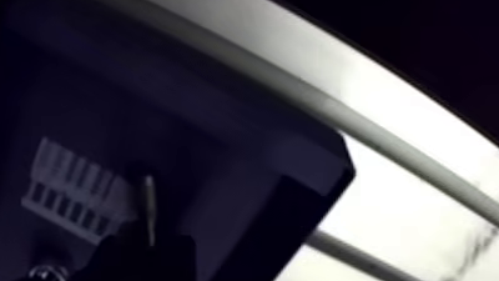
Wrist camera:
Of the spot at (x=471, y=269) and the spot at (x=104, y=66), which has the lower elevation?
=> the spot at (x=471, y=269)
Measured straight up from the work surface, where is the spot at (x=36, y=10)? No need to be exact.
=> 31 millimeters
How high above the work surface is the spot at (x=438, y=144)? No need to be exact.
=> 0 millimeters
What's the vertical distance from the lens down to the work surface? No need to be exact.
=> 164 millimeters
